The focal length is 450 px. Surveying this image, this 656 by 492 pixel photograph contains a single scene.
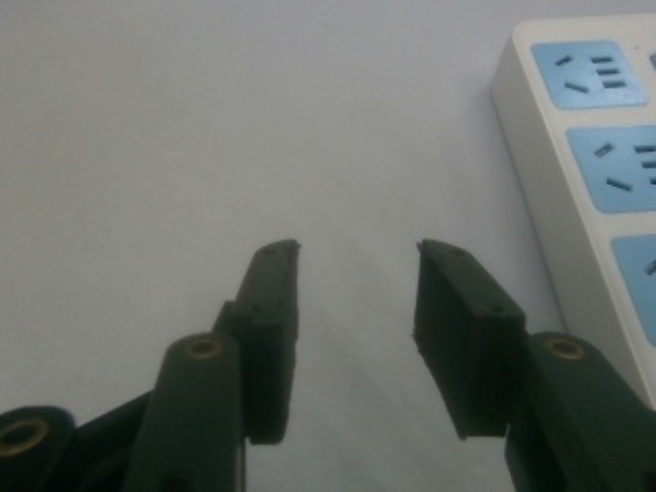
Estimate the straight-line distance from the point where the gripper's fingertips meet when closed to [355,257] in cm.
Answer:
5.0

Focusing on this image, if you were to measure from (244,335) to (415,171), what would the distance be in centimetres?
12.5

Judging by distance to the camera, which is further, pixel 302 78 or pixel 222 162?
pixel 302 78

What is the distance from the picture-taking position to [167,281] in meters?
0.158

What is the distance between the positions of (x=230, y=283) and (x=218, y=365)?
95 millimetres

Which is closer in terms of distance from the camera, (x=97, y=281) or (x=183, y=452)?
(x=183, y=452)

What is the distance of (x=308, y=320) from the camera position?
152 millimetres

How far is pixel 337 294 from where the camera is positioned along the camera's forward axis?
6.16 inches

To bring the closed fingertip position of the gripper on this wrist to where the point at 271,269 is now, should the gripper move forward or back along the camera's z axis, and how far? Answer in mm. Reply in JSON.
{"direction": "back", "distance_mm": 24}

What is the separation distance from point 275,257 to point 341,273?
0.069m

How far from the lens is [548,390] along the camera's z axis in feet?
0.203

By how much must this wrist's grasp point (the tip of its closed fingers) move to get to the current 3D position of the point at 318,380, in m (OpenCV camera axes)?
(-0.010, 0.037, 0.031)

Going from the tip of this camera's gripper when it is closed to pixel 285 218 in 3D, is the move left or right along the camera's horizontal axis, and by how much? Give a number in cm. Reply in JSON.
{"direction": "left", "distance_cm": 2.3}

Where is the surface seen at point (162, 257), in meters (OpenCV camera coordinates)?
(-0.061, 0.004, 0.162)

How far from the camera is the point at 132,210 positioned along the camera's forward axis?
170mm

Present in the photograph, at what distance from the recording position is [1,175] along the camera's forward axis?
6.95 inches

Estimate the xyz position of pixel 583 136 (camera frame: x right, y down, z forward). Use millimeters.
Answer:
(86, -37, 150)

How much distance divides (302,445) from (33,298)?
107mm

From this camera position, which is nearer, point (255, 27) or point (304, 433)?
point (304, 433)

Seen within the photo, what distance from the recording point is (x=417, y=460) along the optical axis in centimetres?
13.4

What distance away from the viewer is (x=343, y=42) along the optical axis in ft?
0.691

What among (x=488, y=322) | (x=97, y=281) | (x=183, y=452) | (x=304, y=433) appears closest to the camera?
(x=183, y=452)

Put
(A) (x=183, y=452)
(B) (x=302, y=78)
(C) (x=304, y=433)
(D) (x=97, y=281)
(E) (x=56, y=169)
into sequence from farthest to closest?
(B) (x=302, y=78) > (E) (x=56, y=169) > (D) (x=97, y=281) > (C) (x=304, y=433) > (A) (x=183, y=452)

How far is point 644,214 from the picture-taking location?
13.7 centimetres

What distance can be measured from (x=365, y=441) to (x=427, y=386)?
0.086ft

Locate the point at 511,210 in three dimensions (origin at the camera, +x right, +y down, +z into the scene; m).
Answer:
(0.070, -0.014, 0.172)
